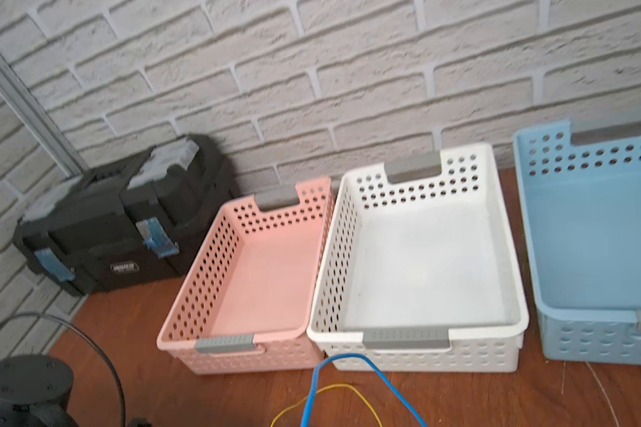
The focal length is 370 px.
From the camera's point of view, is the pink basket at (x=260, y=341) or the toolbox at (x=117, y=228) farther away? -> toolbox
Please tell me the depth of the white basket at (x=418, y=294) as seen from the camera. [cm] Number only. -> 47.3
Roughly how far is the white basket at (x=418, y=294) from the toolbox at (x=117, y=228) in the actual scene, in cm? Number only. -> 49.6
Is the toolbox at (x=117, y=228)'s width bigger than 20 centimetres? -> yep
